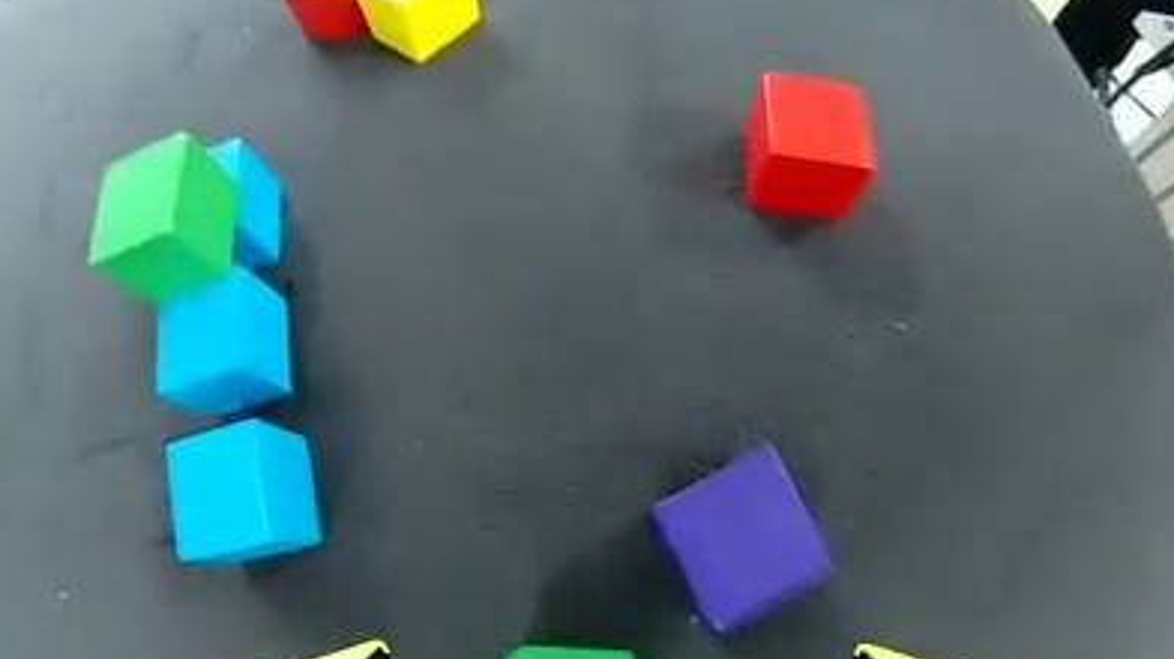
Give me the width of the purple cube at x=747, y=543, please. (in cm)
2.9
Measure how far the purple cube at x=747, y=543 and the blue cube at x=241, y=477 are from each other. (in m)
0.117
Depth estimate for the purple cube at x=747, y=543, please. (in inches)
5.1
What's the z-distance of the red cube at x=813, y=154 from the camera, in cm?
14.8
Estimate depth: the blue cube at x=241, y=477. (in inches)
5.1
